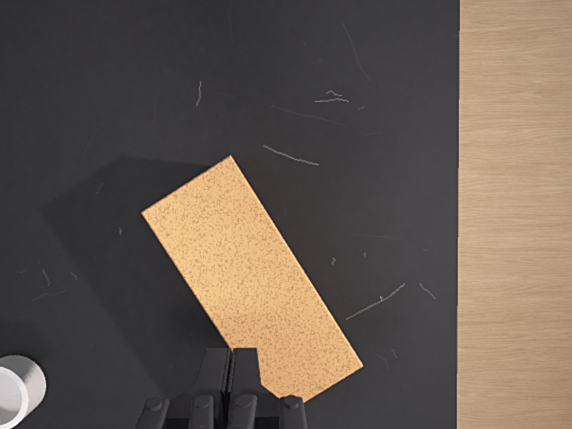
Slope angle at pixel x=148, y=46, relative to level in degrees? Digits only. 0
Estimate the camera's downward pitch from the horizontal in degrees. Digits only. 86
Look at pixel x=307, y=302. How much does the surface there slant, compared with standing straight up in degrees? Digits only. 90
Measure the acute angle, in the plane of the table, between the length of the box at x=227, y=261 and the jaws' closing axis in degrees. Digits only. 59
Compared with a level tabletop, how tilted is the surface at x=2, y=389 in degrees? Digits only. 0
